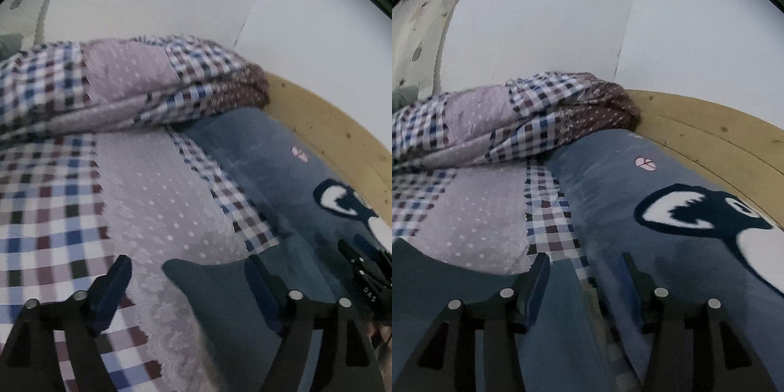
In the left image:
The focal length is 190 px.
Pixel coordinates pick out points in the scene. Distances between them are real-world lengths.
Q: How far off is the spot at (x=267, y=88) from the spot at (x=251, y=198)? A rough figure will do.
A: I get 47 centimetres.
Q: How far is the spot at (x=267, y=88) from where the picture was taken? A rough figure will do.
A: Estimated at 59 centimetres.
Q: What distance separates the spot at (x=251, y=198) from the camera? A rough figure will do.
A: It's 45 centimetres away.
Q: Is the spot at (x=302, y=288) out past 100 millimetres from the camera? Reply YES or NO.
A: YES
